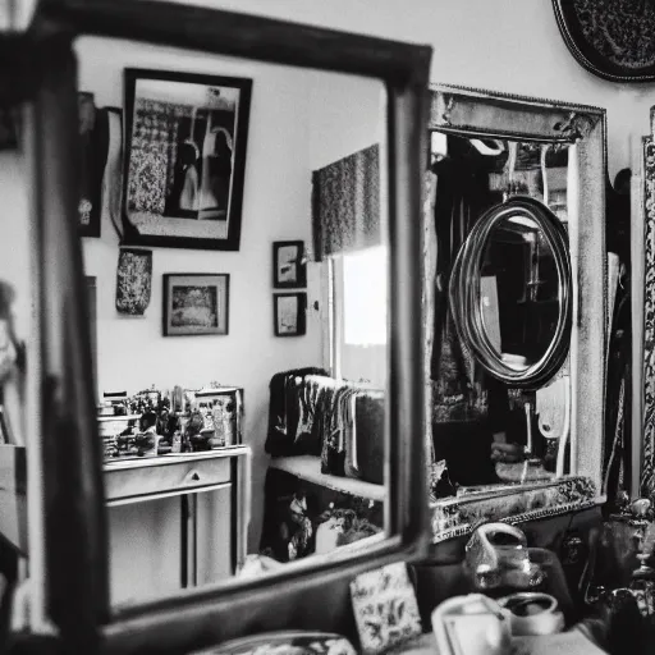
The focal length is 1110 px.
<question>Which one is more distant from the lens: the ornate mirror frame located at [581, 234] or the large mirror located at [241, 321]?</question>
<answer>ornate mirror frame</answer>
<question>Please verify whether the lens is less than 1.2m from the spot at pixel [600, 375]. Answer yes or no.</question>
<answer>no</answer>
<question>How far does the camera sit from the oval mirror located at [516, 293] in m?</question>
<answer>1.81</answer>
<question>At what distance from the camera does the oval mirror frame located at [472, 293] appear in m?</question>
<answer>1.75</answer>
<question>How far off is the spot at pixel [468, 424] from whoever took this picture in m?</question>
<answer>1.74</answer>
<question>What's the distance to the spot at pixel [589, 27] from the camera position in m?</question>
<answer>1.91</answer>
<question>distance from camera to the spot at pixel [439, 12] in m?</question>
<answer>1.72</answer>
